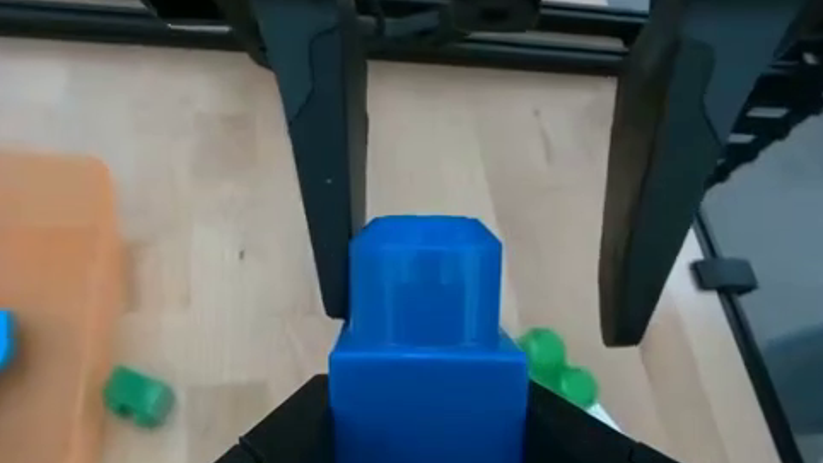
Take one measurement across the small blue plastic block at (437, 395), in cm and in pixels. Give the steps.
Actual span ≈ 3.2 cm
Endpoints: (330, 395), (526, 395)
Span in pixels = 526 − 330 = 196 px
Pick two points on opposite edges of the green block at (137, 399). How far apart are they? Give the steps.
Actual span ≈ 2.5 cm
Endpoints: (129, 417), (148, 377)
Span in pixels = √((148 − 129)² + (417 − 377)²) = 44 px
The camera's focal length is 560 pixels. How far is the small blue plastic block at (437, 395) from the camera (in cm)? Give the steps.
Distance from the camera = focal length × actual span / span in pixels = 560 × 3.2 / 196 = 9.1 cm
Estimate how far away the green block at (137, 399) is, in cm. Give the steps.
Distance from the camera = focal length × actual span / span in pixels = 560 × 2.5 / 44 = 31.8 cm
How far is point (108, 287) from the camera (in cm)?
33.4
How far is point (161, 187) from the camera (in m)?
0.396
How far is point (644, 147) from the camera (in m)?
0.097
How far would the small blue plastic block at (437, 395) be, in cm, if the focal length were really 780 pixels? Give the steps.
Distance from the camera = focal length × actual span / span in pixels = 780 × 3.2 / 196 = 12.7 cm
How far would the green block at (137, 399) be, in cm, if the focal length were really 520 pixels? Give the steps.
Distance from the camera = focal length × actual span / span in pixels = 520 × 2.5 / 44 = 29.5 cm
